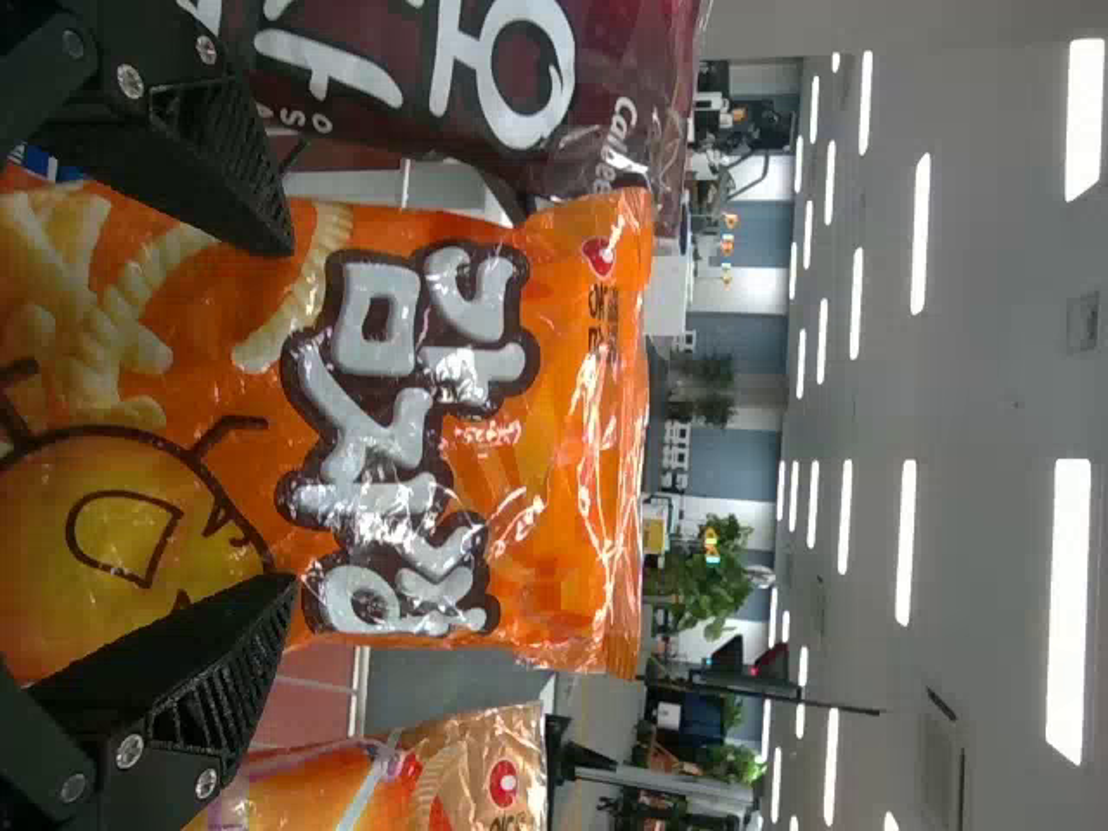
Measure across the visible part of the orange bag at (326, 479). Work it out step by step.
True span ≈ 12.3 cm
Opposite edges: (326, 205), (326, 636)
Apparent span = 636 − 205 = 431 px
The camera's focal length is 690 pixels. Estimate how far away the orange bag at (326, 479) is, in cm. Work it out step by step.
Distance = focal length × true span ÷ apparent span = 690 × 12.3 ÷ 431 = 19.7 cm
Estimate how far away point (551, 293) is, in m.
0.204
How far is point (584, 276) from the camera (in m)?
0.210
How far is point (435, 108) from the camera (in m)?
0.212
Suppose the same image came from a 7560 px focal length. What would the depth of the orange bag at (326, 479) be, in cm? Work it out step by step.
Distance = focal length × true span ÷ apparent span = 7560 × 12.3 ÷ 431 = 215.7 cm
